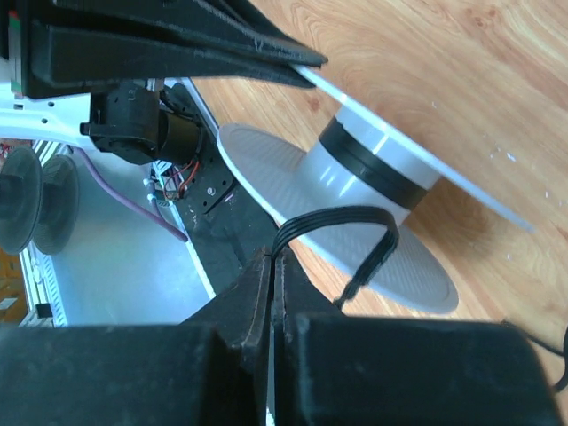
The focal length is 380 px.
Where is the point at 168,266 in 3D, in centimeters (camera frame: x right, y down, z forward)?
(-16.2, 7.5, 52.5)

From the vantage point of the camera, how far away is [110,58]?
14.8 centimetres

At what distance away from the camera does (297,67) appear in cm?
18.3

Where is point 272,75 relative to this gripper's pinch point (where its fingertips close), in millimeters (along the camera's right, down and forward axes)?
(5, -82, 31)

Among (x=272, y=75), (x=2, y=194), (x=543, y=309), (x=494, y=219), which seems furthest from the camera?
(x=2, y=194)

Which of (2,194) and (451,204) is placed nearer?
(451,204)

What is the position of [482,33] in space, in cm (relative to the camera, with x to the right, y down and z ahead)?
(16.8, -15.3, 32.5)

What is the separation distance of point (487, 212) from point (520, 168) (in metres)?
0.04

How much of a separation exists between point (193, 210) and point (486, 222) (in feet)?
1.12

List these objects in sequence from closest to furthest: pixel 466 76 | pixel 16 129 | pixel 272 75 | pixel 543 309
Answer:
1. pixel 272 75
2. pixel 543 309
3. pixel 466 76
4. pixel 16 129

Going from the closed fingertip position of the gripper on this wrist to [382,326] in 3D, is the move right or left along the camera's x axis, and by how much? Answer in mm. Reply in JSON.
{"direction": "right", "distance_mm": 19}

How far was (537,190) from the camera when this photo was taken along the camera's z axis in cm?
29.3

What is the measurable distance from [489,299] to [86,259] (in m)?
0.62

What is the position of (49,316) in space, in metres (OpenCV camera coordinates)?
(-0.444, 0.195, 0.702)

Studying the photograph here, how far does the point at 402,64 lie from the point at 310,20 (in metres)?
0.13

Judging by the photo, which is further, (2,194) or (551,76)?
(2,194)

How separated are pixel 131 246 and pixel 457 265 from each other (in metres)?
0.46

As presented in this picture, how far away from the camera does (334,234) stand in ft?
0.66

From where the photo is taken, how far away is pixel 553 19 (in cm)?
29.7

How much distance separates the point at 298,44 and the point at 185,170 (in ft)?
1.16

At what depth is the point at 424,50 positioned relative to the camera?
35.3 cm

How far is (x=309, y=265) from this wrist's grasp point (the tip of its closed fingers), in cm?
25.7

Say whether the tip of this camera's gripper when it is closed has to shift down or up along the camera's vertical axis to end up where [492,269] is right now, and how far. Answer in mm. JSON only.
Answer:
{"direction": "down", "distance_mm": 27}

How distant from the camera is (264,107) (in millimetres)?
458

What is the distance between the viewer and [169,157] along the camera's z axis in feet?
1.55

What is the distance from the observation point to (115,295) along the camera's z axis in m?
0.59

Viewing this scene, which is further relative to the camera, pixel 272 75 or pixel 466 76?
pixel 466 76
